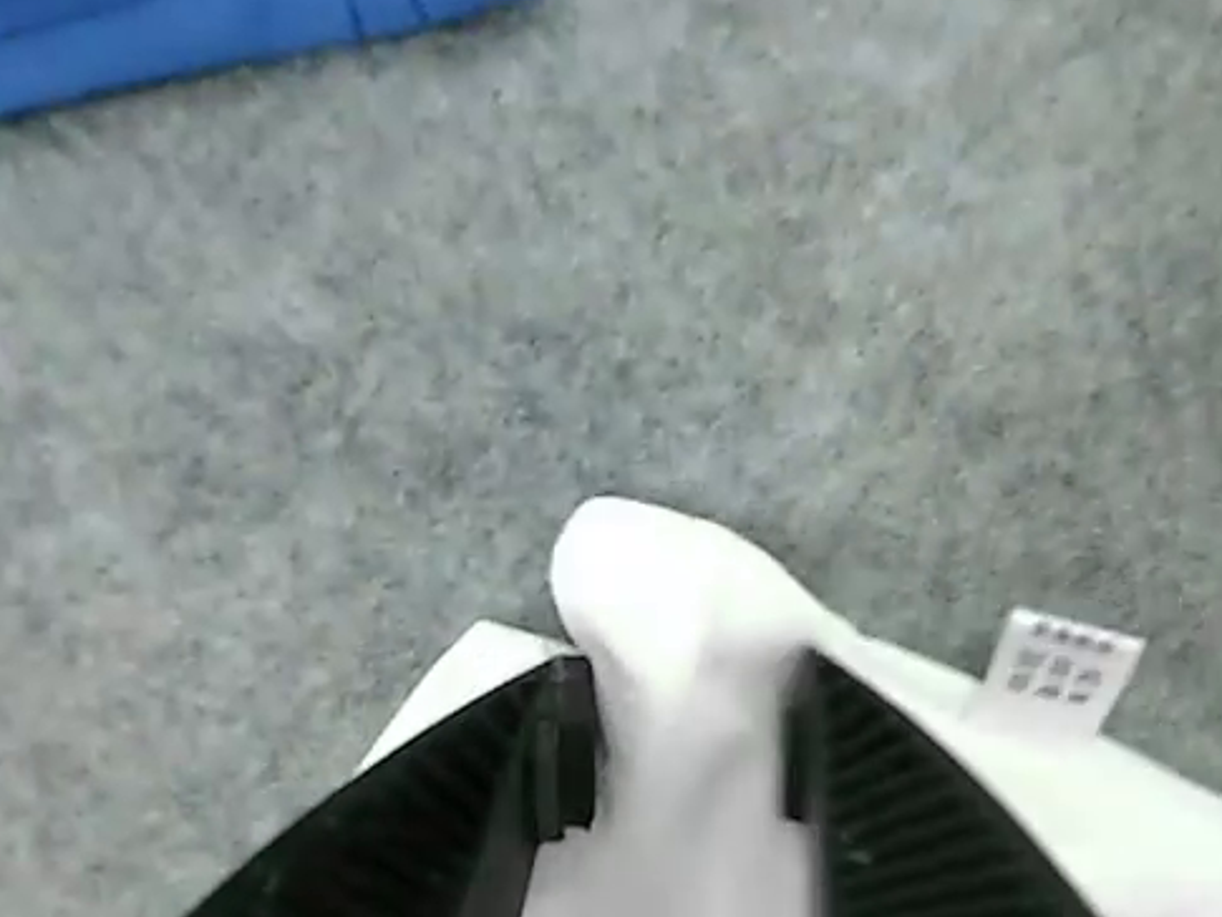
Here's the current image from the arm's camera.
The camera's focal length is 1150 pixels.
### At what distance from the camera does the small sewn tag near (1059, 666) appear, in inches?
The depth is 5.3 in.

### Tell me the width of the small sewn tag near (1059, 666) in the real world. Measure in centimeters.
1.5 cm wide.

